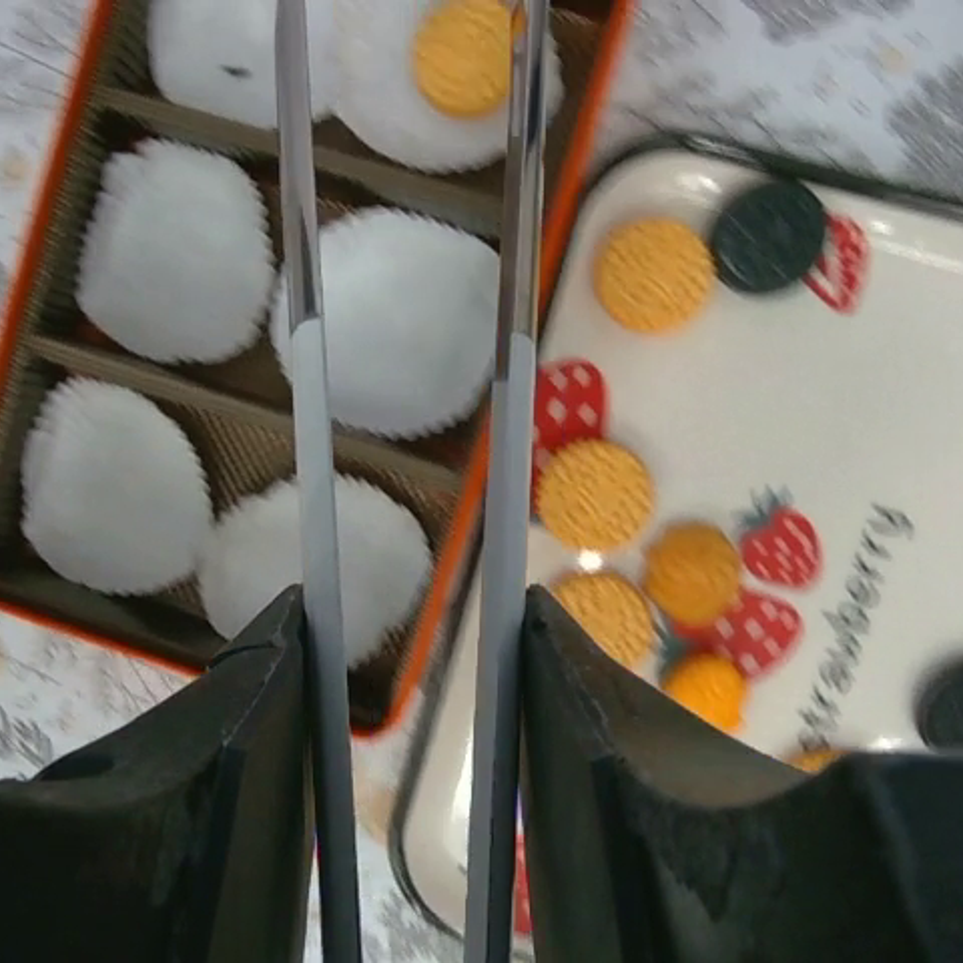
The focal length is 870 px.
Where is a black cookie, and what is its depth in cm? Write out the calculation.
Position in the image: (769, 229)
Edges: (712, 254), (825, 221)
Apparent size = sqrt((825 - 712)^2 + (254 - 221)^2) = 118 px
Physical size ≈ 4.6 cm
Distance = focal length * physical size / apparent size = 870 * 4.6 / 118 = 33.9 cm
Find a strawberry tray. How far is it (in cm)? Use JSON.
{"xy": [927, 420], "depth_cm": 35.7}
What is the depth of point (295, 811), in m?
0.108
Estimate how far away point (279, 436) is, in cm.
37.3
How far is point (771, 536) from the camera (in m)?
0.366
